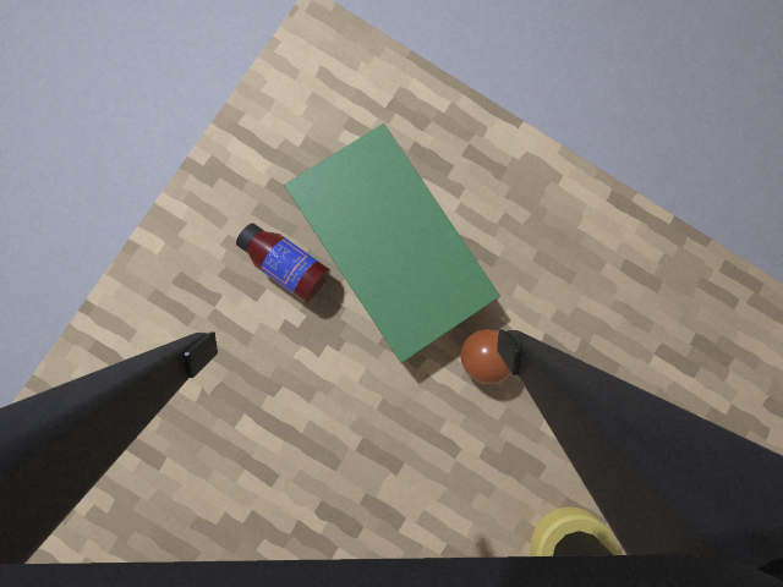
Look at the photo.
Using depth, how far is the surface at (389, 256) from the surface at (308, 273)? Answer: about 0.084 m
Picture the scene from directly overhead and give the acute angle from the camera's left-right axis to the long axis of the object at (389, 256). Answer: about 57°
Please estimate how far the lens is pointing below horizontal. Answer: about 85°
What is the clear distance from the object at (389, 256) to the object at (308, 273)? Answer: about 0.008 m
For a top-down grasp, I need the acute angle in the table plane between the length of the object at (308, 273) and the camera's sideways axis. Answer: about 35°
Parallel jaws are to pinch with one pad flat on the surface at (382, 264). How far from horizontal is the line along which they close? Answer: about 90°
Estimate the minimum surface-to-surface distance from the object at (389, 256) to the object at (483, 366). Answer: about 0.019 m
